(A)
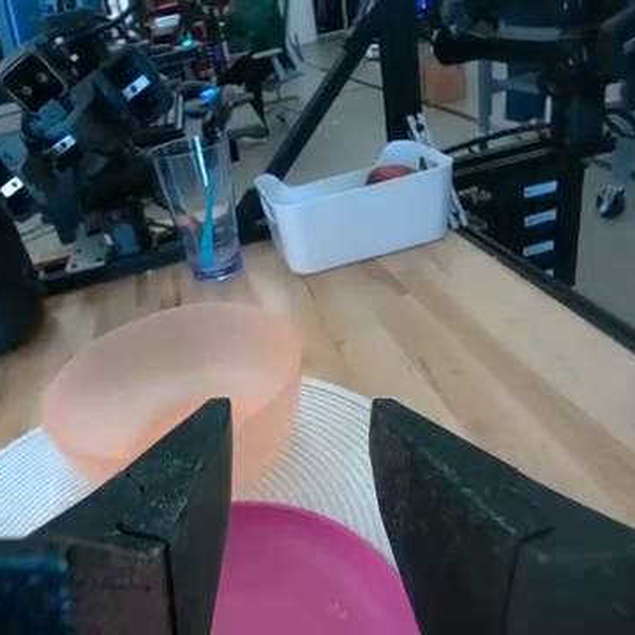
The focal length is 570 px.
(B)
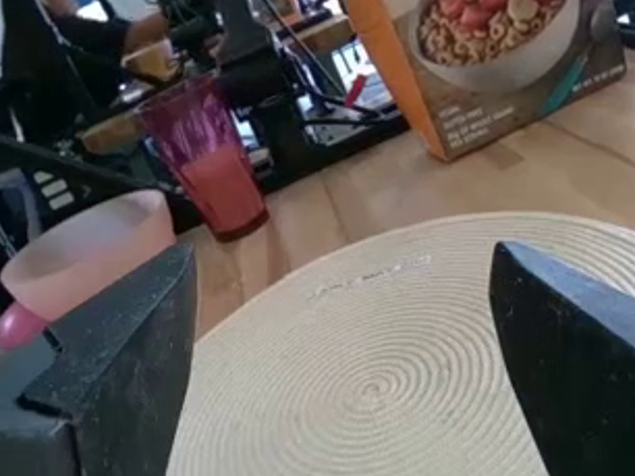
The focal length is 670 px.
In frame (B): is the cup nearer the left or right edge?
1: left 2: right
1
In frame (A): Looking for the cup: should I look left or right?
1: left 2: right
1
